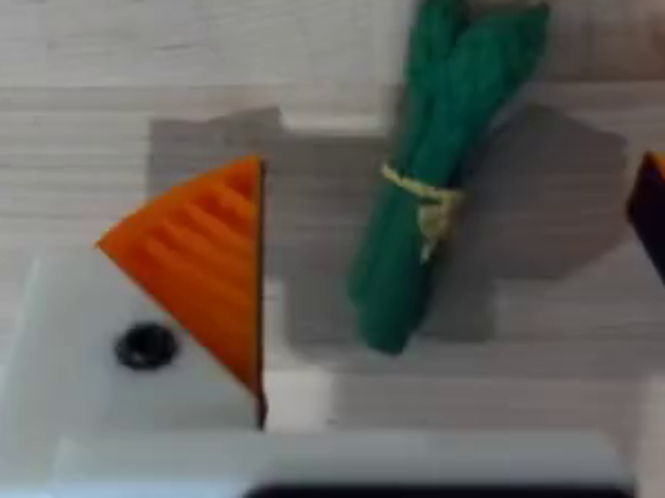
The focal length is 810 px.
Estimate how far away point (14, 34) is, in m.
0.242
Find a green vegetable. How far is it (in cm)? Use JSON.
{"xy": [441, 165], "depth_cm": 21.5}
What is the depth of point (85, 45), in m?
0.240
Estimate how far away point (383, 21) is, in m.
0.230
